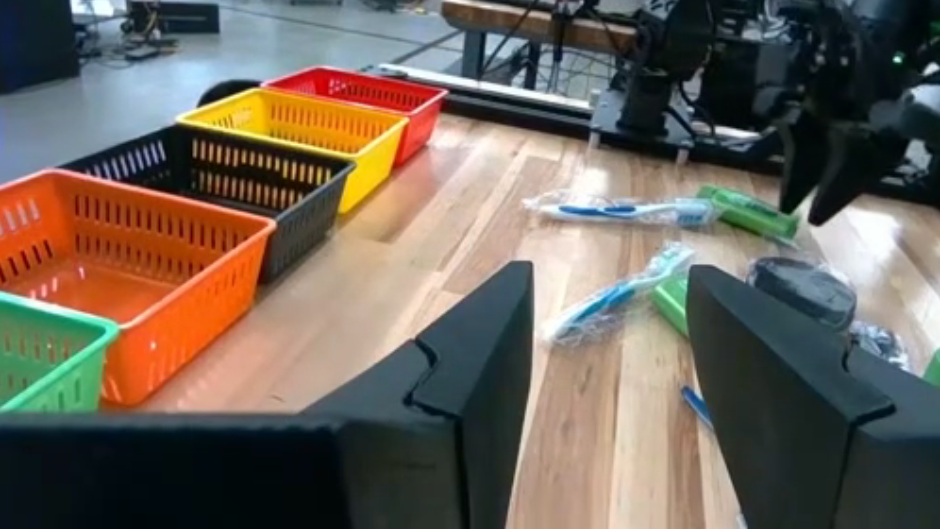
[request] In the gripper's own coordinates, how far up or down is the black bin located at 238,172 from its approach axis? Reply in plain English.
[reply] The up/down move of the end effector in its own frame that lines it up with the black bin located at 238,172 is 89 mm down.
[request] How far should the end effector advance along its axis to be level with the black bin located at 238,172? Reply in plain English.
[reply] For the fingertips to be even with the black bin located at 238,172, the arm must advance 349 mm.
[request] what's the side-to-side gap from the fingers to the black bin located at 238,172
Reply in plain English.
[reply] To be in line with the black bin located at 238,172, the fingertips should slide 258 mm left.
